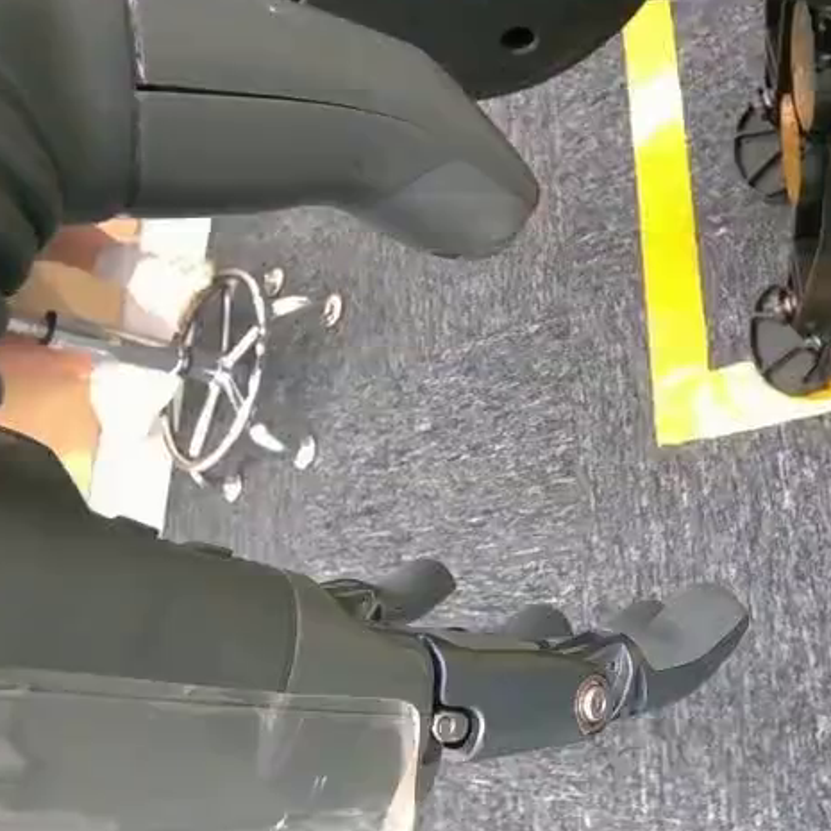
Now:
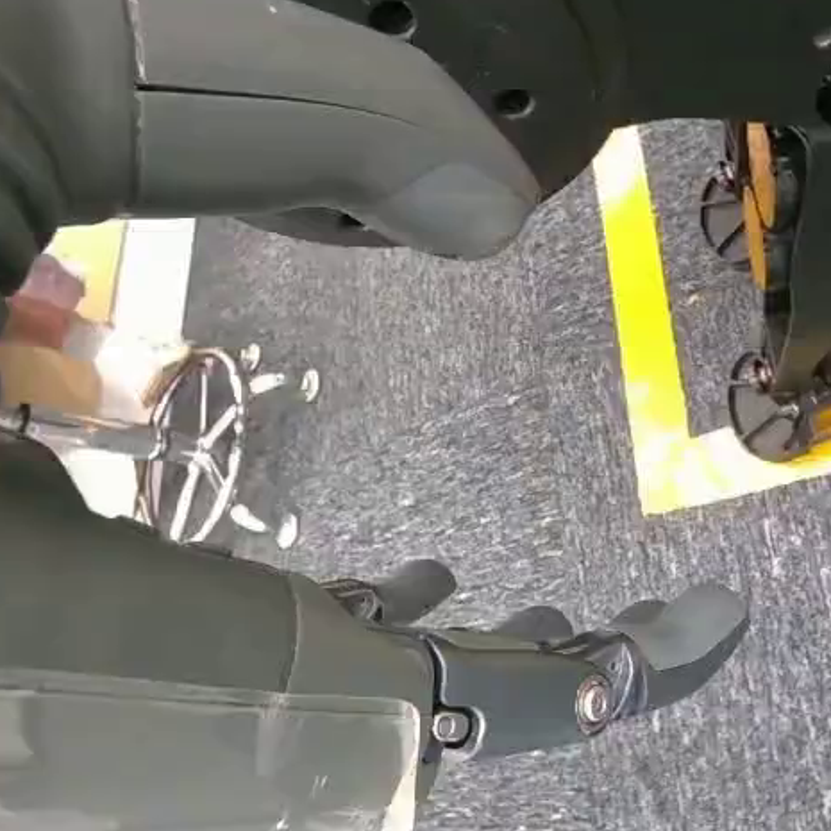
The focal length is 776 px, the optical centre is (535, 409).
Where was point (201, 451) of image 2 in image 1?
[221, 370]
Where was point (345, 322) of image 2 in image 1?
[370, 248]
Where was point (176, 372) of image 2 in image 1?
[200, 292]
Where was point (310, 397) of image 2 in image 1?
[331, 322]
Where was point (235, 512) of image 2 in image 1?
[253, 430]
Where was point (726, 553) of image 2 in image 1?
[738, 484]
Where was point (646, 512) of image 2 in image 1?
[661, 442]
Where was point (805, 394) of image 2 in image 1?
[827, 326]
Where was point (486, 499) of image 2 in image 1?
[502, 426]
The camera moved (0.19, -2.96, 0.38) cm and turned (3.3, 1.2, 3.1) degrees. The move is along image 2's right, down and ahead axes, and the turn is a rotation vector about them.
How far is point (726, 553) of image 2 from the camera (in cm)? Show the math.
Same point in image 1: (738, 484)
Lens distortion: small
Corrected for the turn = (738, 484) rotated by (-3.3, -1.2, -3.1) degrees = (727, 518)
Disparity in y = 518 - 553 = -35 px
Pixels from centre = 518 - 409 = 109 px
Depth = (focal length * move down - pixels from centre * move ahead) / disparity = (776 * (-2.96) - 109 * 0.38) / (-35) = (-2296.96 - 41.42) / (-35) = -2338.38 / (-35) = 66.8 cm
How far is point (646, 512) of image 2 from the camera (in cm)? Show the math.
Same point in image 1: (661, 442)
Lens distortion: small
Corrected for the turn = (661, 442) rotated by (-3.3, -1.2, -3.1) degrees = (648, 480)
Disparity in y = 480 - 512 = -32 px
Pixels from centre = 480 - 409 = 71 px
Depth = (focal length * move down - pixels from centre * move ahead) / disparity = (776 * (-2.96) - 71 * 0.38) / (-32) = (-2296.96 - 26.98) / (-32) = -2323.94 / (-32) = 72.6 cm
